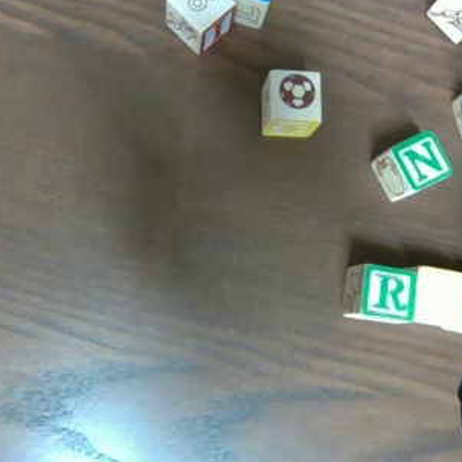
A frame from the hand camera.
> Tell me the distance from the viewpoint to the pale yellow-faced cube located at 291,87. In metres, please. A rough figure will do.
The depth is 0.28m.
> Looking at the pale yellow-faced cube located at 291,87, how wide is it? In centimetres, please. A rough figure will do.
It measures about 3cm.
